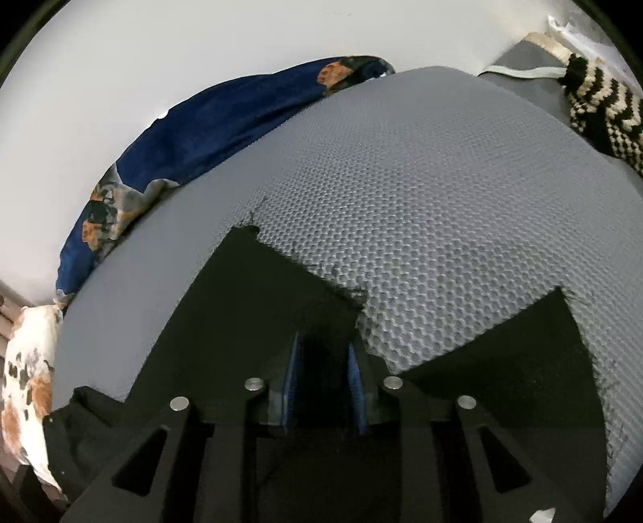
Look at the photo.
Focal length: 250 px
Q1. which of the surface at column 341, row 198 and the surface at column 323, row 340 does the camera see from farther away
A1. surface at column 341, row 198

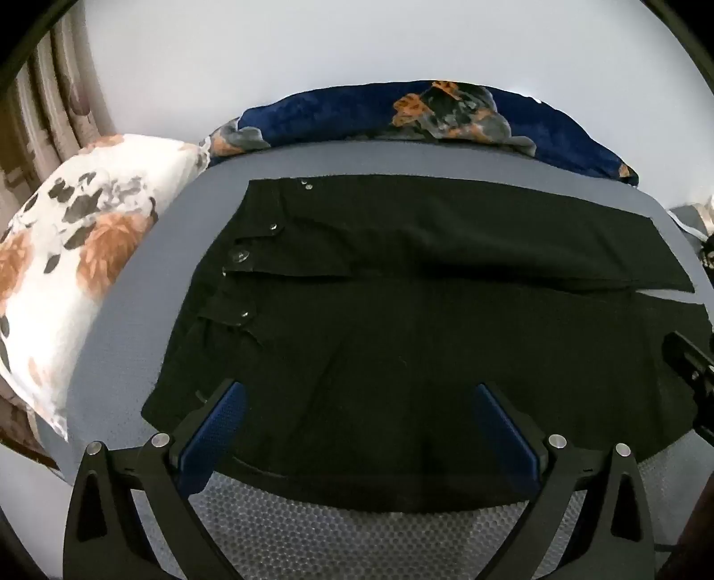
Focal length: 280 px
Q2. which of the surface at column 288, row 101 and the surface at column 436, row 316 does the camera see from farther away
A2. surface at column 288, row 101

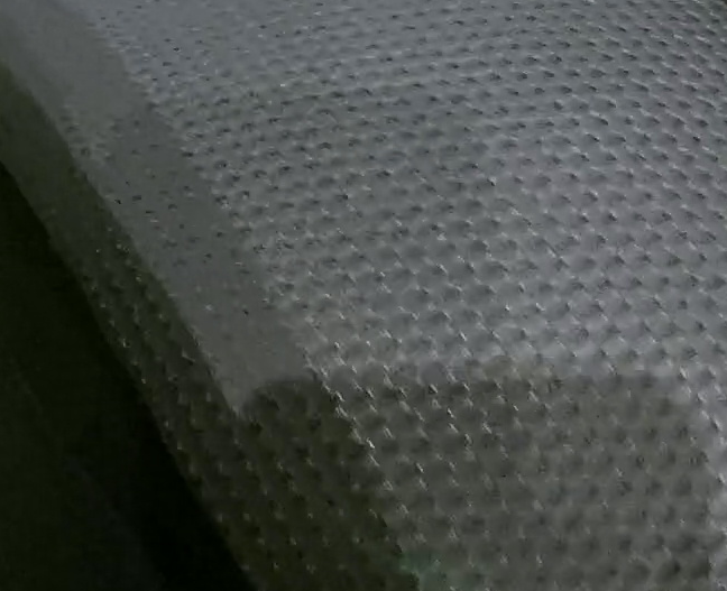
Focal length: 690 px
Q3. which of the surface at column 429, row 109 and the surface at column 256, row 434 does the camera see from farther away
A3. surface at column 429, row 109

